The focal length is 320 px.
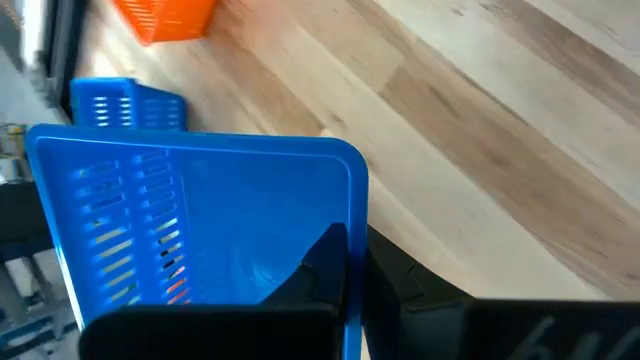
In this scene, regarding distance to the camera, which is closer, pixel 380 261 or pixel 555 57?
pixel 380 261

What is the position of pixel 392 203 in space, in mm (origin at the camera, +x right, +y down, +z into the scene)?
(50, 15, 231)

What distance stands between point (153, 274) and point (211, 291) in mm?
29

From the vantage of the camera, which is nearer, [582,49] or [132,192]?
[132,192]

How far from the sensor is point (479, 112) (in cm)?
19.0

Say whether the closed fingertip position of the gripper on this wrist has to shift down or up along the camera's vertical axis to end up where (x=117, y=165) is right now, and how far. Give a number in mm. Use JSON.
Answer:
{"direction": "up", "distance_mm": 26}

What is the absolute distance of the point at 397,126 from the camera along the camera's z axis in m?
0.219

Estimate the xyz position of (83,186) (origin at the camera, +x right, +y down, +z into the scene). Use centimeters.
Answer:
(-9.1, 0.1, 12.2)

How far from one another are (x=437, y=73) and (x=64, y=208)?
7.88 inches

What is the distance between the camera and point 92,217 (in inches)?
4.97

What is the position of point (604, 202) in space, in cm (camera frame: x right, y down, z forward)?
(14.5, 1.0, 16.5)

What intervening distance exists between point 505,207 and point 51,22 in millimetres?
617

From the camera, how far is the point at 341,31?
0.230 metres

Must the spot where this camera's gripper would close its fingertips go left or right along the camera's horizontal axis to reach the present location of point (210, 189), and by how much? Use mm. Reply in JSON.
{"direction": "left", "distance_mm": 61}

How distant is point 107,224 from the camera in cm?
13.1

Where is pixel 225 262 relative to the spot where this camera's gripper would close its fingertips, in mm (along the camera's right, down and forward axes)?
(-57, 20, 49)

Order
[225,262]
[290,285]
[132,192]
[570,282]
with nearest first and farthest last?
[290,285] < [132,192] < [225,262] < [570,282]

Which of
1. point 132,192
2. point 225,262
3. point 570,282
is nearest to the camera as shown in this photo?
point 132,192

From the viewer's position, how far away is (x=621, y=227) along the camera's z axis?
0.534ft

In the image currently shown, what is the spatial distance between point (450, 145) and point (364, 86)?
72 mm

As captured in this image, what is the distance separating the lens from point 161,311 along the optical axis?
0.115 feet

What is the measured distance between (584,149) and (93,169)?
0.747 ft

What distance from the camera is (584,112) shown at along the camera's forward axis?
16.3 cm

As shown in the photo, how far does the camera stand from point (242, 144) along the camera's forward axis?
8.1 cm

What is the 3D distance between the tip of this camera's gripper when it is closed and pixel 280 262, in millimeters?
57

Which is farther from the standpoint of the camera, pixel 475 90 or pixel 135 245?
pixel 475 90
